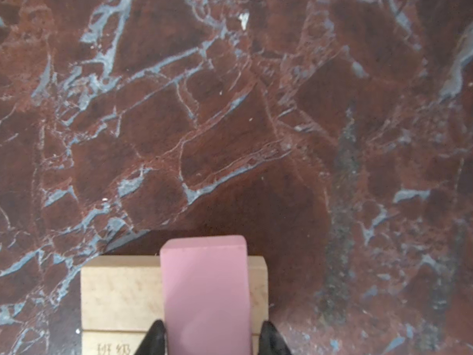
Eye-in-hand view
What vertical correction in the tool frame aligns the tool tip with the held pink bar at (x=207, y=290)? Give it in metres. Leave out the unit. Use signs: + is down. -> -0.018
What's the camera's distance to the held pink bar at (x=207, y=290)? Give it in metres. Leave out the unit. -> 0.087
